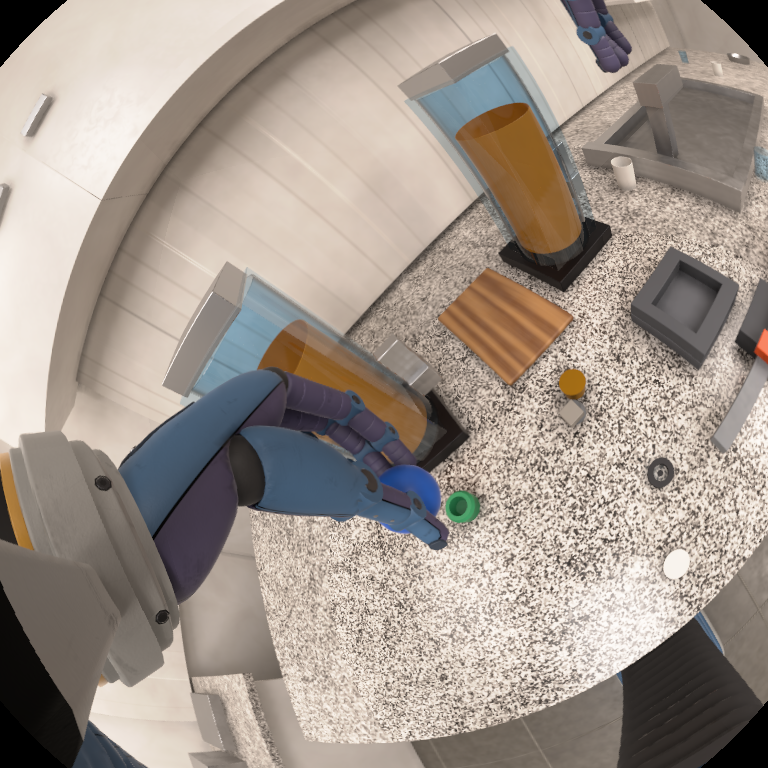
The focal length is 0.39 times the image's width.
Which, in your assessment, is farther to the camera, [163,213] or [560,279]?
[163,213]

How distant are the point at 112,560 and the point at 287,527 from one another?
1136 millimetres

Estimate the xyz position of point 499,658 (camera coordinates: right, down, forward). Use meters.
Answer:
(0.232, 0.552, 0.391)

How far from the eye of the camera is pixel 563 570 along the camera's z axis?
0.416m

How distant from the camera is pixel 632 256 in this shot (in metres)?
0.544

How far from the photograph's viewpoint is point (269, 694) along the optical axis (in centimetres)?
79.7

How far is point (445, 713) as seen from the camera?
366mm

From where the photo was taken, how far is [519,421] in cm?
62.2

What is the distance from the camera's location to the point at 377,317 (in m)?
1.179

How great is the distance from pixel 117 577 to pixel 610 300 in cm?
83.2

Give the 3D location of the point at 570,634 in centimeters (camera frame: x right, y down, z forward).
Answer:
(34.4, 46.2, 33.8)

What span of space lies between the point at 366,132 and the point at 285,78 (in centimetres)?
35.3

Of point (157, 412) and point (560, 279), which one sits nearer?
point (560, 279)

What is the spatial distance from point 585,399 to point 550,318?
225 mm

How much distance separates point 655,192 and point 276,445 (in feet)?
3.797

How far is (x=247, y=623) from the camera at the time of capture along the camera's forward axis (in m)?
1.800

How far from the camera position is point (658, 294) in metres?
0.428

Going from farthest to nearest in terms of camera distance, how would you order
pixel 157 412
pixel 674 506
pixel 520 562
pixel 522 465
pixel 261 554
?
pixel 157 412 > pixel 261 554 > pixel 522 465 > pixel 520 562 > pixel 674 506

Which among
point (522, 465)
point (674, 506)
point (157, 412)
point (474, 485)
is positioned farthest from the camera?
point (157, 412)

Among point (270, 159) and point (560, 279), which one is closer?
point (560, 279)

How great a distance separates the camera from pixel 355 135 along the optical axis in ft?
2.547

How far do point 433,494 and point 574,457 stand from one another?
0.498m

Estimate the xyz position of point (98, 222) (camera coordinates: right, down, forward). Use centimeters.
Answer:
(-72.3, -40.9, 43.0)
